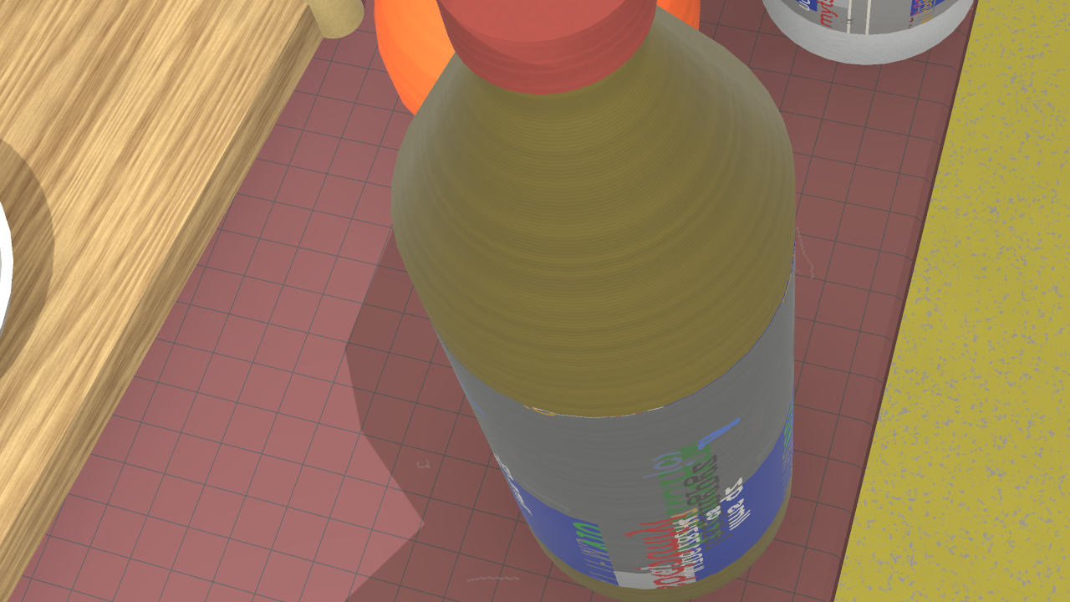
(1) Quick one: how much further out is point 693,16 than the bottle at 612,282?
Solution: 161 millimetres
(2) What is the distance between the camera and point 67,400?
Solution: 429 millimetres
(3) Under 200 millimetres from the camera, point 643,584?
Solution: No
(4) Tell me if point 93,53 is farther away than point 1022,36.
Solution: No
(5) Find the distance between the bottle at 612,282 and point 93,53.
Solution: 265 millimetres
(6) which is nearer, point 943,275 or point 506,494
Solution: Point 506,494
